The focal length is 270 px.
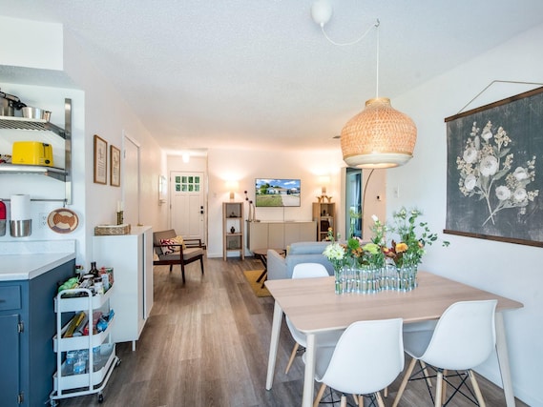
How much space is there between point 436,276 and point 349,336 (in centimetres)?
139

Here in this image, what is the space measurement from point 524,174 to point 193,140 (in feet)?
15.5

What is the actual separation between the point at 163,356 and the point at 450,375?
226 centimetres

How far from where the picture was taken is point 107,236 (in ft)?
7.36

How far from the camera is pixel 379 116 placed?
1.47 meters

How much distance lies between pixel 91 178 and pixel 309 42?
6.51 ft

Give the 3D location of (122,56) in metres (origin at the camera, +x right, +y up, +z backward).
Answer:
(-1.17, 1.15, -2.13)

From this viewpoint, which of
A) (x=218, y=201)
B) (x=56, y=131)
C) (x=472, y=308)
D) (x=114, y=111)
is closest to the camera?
(x=472, y=308)

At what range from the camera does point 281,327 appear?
9.10 ft

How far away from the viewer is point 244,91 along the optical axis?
110 inches

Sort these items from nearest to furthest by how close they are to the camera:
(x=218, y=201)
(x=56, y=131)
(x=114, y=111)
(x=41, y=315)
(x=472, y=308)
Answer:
(x=472, y=308)
(x=41, y=315)
(x=56, y=131)
(x=114, y=111)
(x=218, y=201)

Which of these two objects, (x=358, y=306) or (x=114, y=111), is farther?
(x=114, y=111)

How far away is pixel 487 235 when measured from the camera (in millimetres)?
1970

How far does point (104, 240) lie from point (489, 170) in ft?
9.92

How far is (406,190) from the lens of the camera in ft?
9.28

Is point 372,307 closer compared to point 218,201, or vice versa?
point 372,307

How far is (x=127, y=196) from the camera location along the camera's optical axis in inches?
127

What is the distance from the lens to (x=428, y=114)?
8.30 ft

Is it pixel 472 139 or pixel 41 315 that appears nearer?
pixel 41 315

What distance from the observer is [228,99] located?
3025mm

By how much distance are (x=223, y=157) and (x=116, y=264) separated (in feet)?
13.0

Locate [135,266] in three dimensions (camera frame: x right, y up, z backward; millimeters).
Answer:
(-1152, -535, -2307)

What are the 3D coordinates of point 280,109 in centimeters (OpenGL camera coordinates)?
(11, 117, -335)
